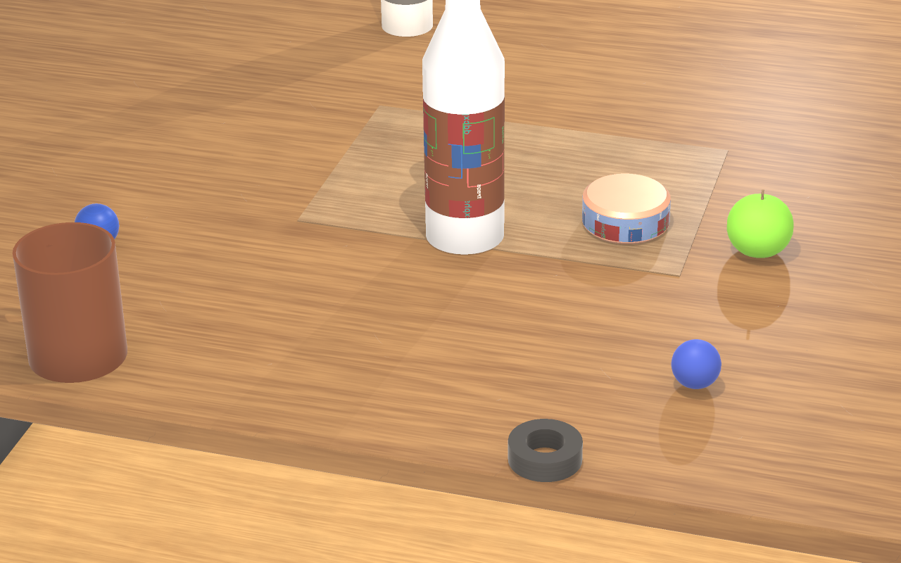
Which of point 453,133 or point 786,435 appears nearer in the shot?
point 786,435

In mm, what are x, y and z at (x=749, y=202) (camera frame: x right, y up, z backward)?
(281, 74, -1910)

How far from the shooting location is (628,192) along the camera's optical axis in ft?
6.46

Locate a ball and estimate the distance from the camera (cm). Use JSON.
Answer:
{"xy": [696, 364], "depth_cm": 172.4}

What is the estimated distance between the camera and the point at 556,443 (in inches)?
65.99

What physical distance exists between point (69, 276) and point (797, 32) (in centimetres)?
100.5

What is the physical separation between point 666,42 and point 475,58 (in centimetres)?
54.7

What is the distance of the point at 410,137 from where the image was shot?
2.14m

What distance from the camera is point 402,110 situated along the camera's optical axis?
219.5 cm

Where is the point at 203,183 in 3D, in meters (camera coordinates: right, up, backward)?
(-0.251, 0.100, -2.068)

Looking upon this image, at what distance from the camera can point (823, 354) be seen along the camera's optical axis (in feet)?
5.88

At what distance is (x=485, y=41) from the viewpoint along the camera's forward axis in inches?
72.67

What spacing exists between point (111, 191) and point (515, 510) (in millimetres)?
1012

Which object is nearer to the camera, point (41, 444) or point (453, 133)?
point (453, 133)

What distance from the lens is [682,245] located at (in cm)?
195.0

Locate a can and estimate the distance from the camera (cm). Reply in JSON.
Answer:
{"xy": [626, 208], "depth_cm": 194.2}

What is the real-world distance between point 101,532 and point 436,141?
116.8cm

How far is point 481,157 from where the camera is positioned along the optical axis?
1.89 metres

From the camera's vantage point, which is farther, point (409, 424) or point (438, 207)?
point (438, 207)
